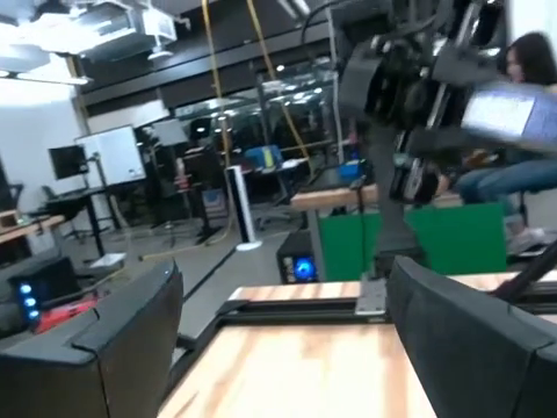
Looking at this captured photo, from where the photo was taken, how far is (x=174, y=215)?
17.689 feet

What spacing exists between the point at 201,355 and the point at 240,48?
16.355 feet

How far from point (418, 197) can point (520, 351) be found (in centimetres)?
31.9

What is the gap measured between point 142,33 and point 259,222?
278.2cm

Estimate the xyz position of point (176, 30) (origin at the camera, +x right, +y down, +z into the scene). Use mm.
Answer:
(-1409, -2460, 5096)

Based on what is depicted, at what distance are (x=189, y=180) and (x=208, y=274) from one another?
1.496m

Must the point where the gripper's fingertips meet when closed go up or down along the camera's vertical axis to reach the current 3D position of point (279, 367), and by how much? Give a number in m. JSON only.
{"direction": "down", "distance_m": 0.246}

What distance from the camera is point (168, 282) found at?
0.088 metres

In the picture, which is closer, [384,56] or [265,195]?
[384,56]

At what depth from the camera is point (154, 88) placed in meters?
5.262

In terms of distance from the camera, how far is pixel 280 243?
420.6 centimetres

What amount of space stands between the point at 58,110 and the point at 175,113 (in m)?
1.573

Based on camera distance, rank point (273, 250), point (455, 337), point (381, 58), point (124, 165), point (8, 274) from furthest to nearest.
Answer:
point (124, 165) > point (273, 250) > point (8, 274) > point (381, 58) > point (455, 337)

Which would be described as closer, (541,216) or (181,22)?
(541,216)

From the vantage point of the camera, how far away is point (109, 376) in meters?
0.060

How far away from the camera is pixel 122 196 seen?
5.491 metres

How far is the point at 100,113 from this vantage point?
5367 mm

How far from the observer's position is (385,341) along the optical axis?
0.651 m

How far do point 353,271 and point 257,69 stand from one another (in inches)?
149.44

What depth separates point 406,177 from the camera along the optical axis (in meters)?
0.361

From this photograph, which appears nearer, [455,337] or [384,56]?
[455,337]

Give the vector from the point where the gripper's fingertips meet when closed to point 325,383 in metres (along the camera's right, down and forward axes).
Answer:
(0.069, 0.245, 0.462)

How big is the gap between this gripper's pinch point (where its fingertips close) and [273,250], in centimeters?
393.3

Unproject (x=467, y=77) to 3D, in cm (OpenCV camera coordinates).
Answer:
(15.2, -10.7, 31.5)

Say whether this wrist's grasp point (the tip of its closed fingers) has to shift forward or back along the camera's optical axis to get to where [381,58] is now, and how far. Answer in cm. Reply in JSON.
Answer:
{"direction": "forward", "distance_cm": 21.8}

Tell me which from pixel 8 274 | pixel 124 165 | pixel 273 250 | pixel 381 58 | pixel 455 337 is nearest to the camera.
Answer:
pixel 455 337

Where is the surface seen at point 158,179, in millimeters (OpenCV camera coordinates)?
(-1712, -419, 5224)
